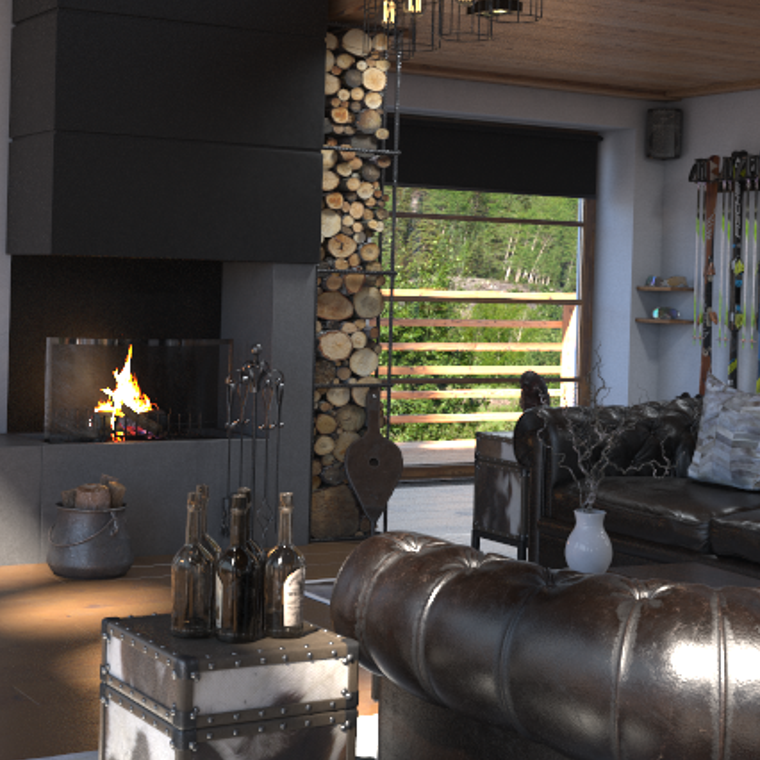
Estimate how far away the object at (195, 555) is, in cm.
316.5
